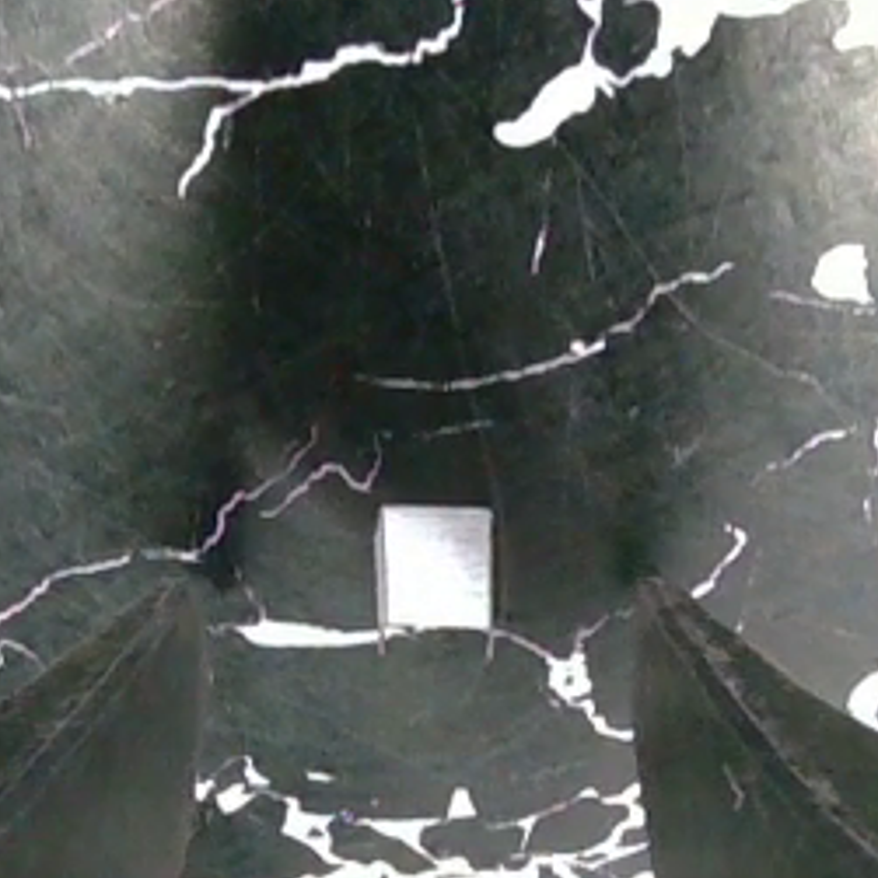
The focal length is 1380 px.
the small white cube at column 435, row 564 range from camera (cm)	15.5
